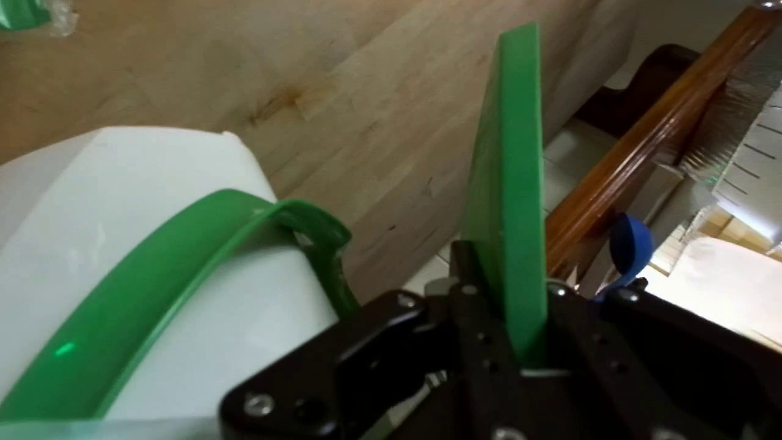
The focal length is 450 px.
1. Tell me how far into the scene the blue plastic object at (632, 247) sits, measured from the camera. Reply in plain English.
Looks like 19.4 in.
